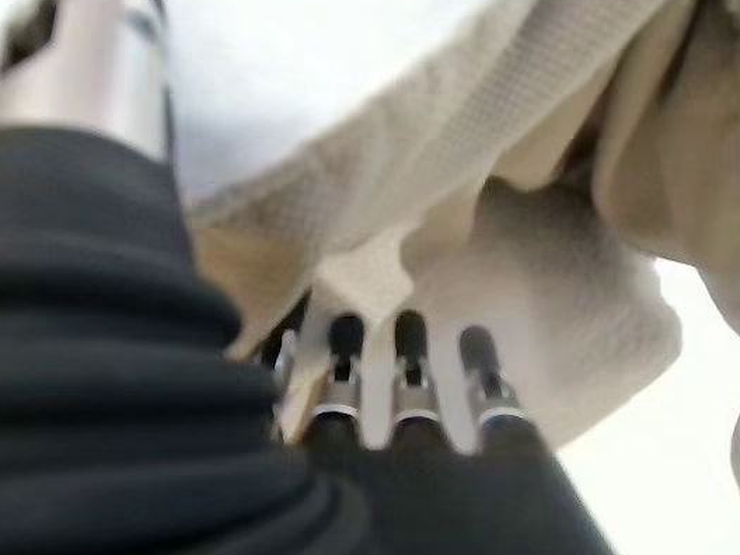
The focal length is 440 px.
Prompt: Next: depth of point (695,388) minus depth of point (464,272).
a: 20.2cm b: 2.1cm c: 9.5cm d: 4.5cm
Response: c: 9.5cm

